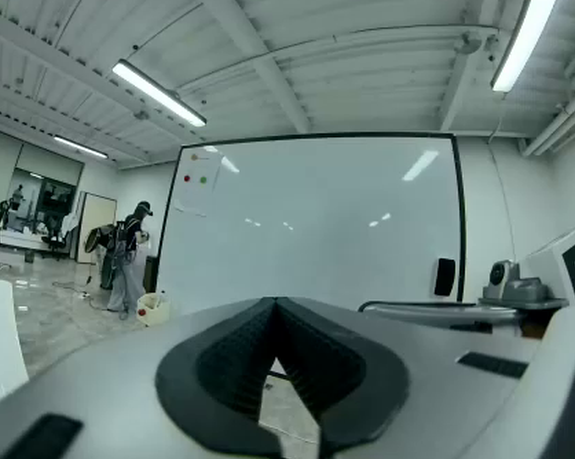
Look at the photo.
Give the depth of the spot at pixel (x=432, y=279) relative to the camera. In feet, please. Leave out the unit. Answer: 1.9
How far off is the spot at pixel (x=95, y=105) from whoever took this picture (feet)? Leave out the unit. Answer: 6.6
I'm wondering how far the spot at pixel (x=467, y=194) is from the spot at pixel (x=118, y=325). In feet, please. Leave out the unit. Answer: 15.2
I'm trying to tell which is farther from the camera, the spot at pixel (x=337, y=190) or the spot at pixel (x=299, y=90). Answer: spot at pixel (x=299, y=90)
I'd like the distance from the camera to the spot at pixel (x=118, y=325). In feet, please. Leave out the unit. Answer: 6.7
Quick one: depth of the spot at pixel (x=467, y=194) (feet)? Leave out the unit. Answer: 7.2
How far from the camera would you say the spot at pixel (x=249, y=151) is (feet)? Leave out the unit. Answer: 2.7
